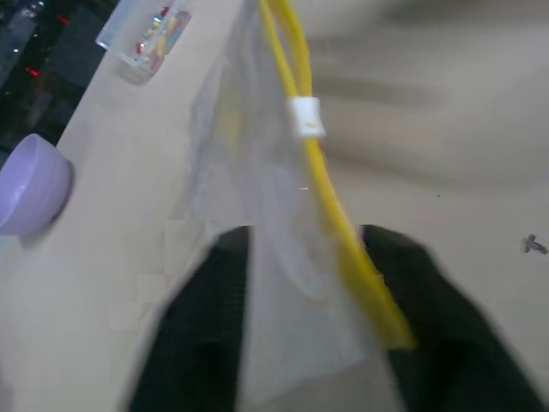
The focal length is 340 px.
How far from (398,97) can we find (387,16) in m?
0.063

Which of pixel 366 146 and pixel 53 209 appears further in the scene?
pixel 53 209

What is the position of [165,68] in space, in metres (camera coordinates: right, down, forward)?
(-0.122, -0.160, 0.381)

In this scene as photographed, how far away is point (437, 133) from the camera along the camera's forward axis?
171mm

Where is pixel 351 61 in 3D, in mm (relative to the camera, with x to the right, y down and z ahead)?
(49, -95, 216)

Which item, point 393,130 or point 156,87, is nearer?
point 393,130

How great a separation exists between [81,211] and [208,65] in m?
0.218

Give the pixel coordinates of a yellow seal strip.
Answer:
(322, 180)

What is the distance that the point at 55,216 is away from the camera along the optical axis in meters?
0.425

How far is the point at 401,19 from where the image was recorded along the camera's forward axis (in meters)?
0.206

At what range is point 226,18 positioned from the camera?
13.08 inches

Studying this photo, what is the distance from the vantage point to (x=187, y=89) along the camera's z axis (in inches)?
13.06

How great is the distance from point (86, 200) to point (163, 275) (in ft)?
0.646

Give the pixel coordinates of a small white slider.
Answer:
(305,118)

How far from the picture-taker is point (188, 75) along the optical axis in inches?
13.42

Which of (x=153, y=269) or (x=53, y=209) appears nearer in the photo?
(x=153, y=269)

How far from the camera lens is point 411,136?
0.179m

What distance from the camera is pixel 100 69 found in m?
0.514

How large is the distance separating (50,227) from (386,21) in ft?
1.428
